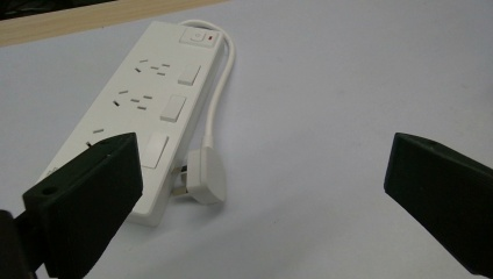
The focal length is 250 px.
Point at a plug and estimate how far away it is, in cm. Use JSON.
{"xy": [202, 174], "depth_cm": 17.1}
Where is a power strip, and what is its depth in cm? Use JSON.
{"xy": [148, 104], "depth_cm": 21.8}
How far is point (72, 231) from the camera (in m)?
0.06
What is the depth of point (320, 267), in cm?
17.6
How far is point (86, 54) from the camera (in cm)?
28.5
